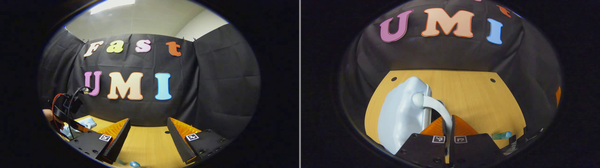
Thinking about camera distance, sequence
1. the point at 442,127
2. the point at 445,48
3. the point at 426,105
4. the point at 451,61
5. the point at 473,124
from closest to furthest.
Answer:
the point at 442,127, the point at 426,105, the point at 473,124, the point at 445,48, the point at 451,61

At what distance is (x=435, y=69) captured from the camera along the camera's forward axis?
60.6 cm

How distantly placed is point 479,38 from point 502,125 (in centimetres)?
67.2

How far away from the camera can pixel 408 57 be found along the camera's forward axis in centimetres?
46.2

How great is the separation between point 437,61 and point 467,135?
0.56 meters

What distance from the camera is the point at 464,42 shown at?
17.02 inches

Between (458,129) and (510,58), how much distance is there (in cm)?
78.6

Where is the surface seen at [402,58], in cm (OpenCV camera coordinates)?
(-36.8, -23.5, 45.9)

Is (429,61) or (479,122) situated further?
(429,61)

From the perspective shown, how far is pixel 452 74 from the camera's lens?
58.5 centimetres

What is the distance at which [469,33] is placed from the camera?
1.234 feet

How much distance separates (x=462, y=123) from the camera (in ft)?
0.34

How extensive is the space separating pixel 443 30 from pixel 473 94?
1.653ft

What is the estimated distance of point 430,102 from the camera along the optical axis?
125 millimetres

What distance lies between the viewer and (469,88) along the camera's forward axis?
49.7 cm

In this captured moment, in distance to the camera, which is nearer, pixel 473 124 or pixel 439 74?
pixel 473 124

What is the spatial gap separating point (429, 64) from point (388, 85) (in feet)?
1.23

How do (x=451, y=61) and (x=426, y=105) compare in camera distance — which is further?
(x=451, y=61)

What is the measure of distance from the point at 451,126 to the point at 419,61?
55.5 centimetres

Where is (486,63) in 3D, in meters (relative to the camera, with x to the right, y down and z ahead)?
(0.325, -0.232, 0.592)

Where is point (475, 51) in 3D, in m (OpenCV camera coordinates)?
(0.194, -0.301, 0.500)

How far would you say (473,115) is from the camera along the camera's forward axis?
0.35 metres

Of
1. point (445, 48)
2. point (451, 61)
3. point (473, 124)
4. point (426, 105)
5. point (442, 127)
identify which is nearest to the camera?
point (442, 127)
